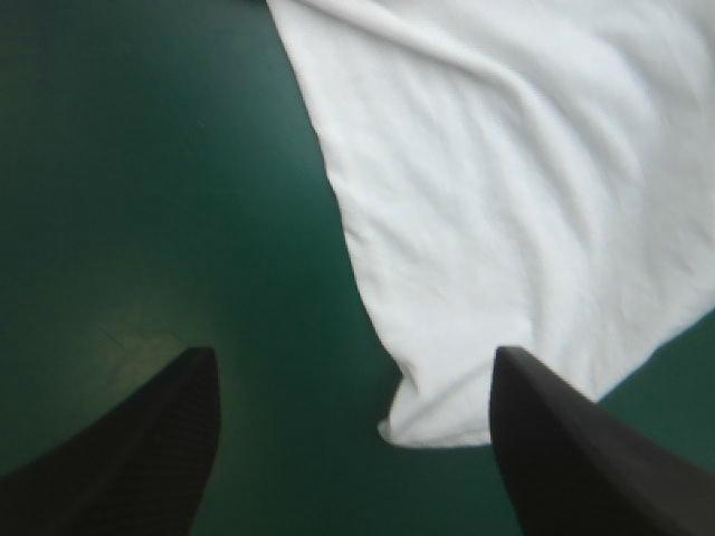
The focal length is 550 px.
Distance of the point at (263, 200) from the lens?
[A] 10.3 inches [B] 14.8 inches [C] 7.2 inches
A

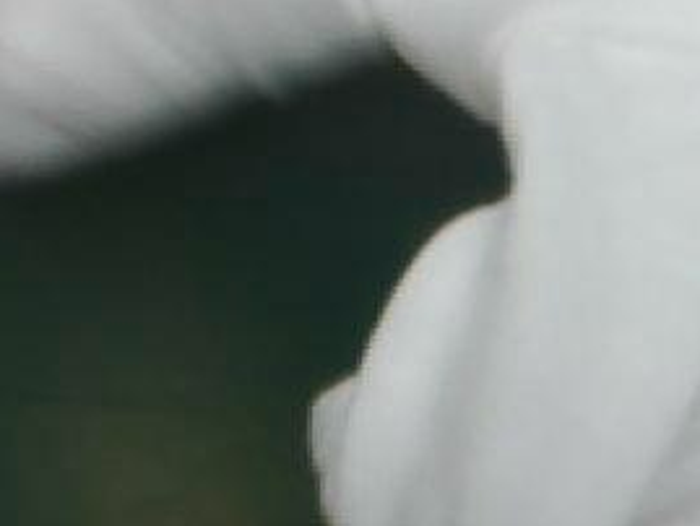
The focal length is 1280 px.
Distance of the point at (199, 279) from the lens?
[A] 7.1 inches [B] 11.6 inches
A

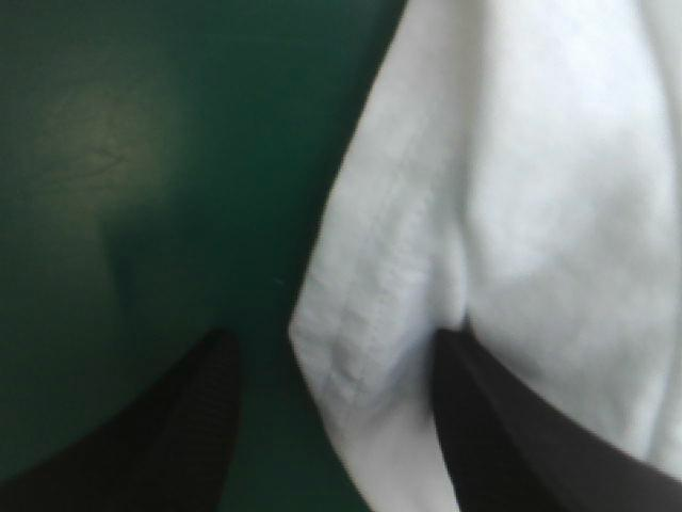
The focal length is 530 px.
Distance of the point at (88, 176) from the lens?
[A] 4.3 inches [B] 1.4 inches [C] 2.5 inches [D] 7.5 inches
A

